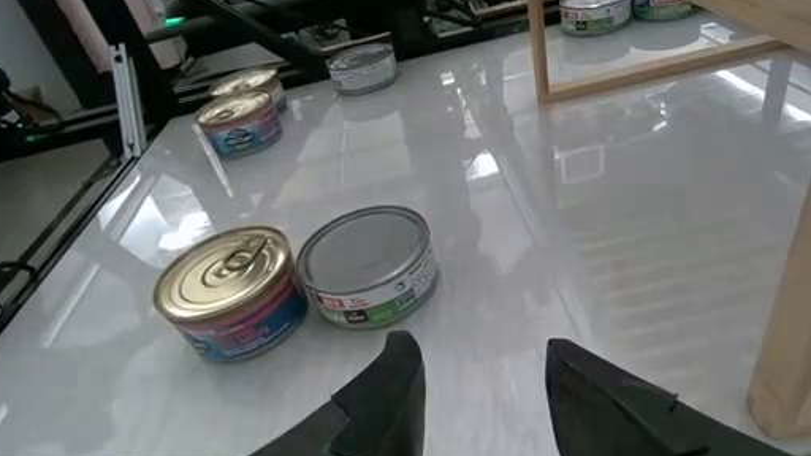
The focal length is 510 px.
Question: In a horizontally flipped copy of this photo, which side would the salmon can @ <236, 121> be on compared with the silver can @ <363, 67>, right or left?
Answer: right

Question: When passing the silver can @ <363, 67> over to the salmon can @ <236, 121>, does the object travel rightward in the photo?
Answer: no

